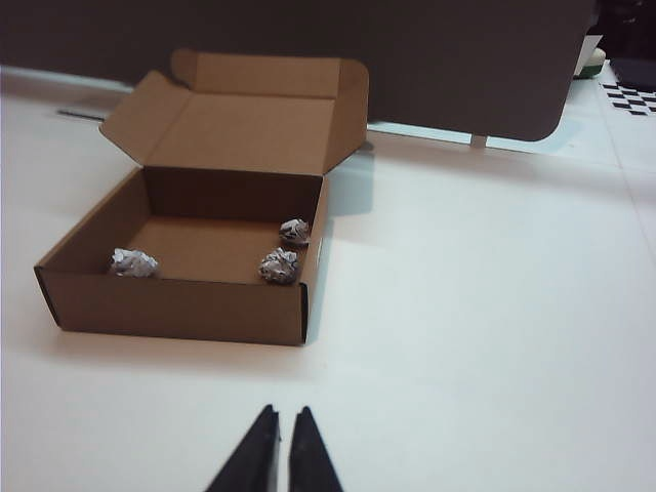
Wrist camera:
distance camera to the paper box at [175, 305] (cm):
36
